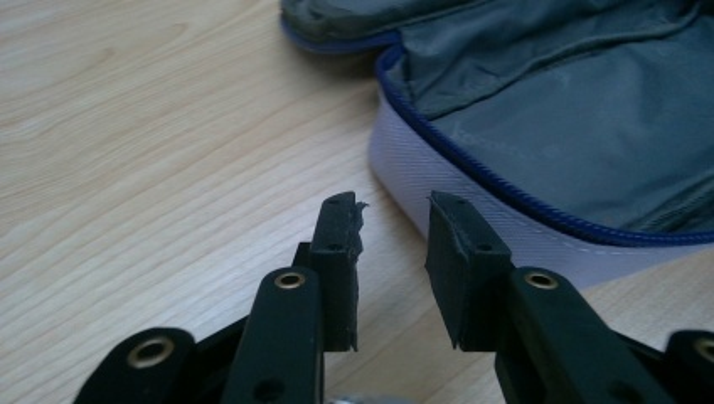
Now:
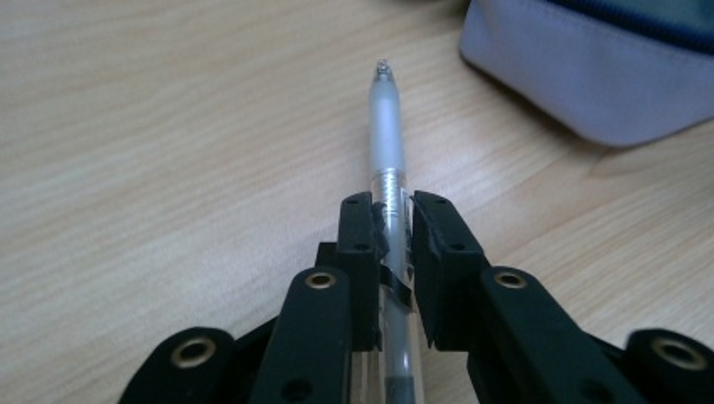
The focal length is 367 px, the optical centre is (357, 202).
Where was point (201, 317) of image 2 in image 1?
out of view
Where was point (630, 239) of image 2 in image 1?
hidden
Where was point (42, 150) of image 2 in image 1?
out of view
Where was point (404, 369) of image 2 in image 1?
out of view
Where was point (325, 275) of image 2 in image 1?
on the gripper
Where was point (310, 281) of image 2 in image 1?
on the gripper
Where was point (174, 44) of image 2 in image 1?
[34, 165]
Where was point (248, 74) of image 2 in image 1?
[117, 200]
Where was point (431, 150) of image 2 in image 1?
hidden
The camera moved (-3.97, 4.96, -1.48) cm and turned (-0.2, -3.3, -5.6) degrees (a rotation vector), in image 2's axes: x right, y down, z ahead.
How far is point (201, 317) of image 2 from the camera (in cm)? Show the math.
In image 1: out of view, so can't triangulate
Estimated depth ≈ 11.6 cm
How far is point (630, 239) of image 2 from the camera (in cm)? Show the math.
In image 1: hidden, so can't triangulate
Estimated depth ≈ 12.7 cm
